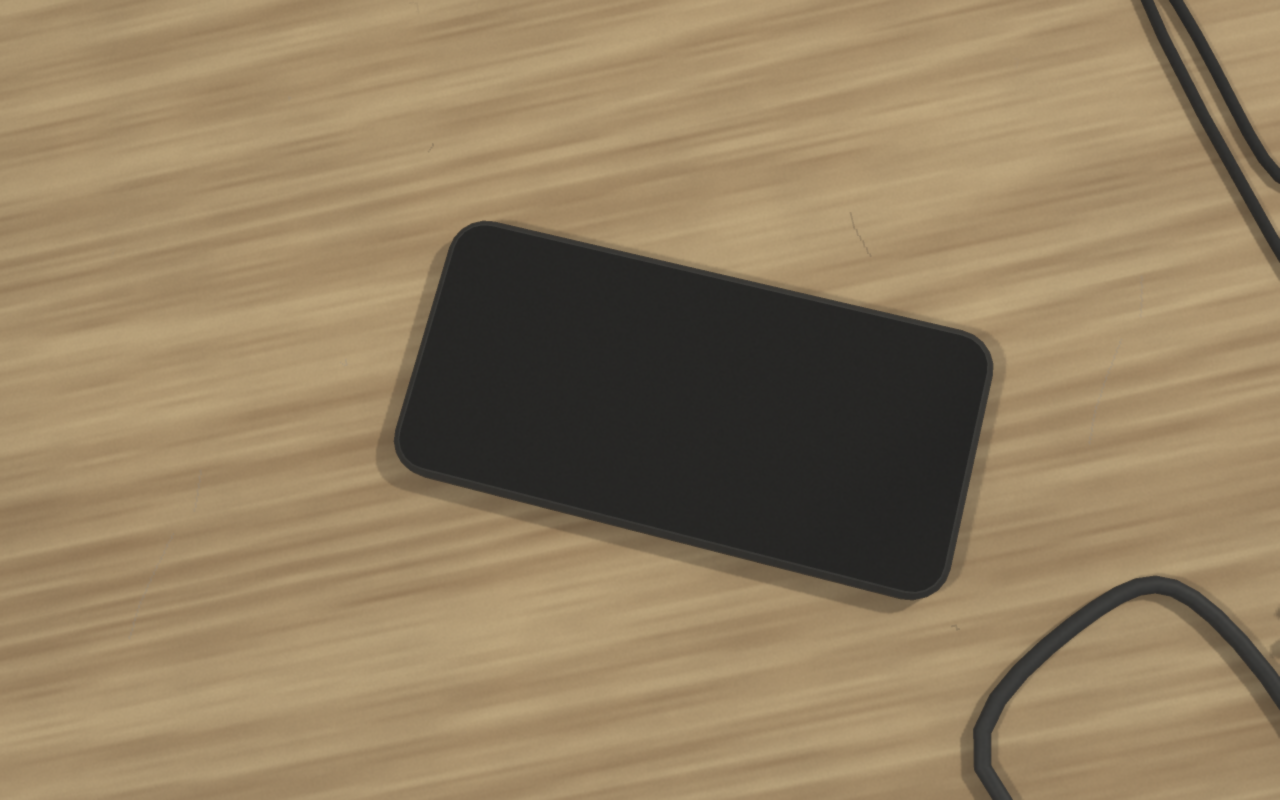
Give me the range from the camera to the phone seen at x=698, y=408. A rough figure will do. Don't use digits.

Thirty-six centimetres

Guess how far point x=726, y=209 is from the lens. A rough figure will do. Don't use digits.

Thirty-eight centimetres

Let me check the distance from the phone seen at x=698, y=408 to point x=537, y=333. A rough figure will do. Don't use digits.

Five centimetres

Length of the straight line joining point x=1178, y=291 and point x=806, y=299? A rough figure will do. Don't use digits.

Ten centimetres

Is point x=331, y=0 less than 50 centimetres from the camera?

Yes

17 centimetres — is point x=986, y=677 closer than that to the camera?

No

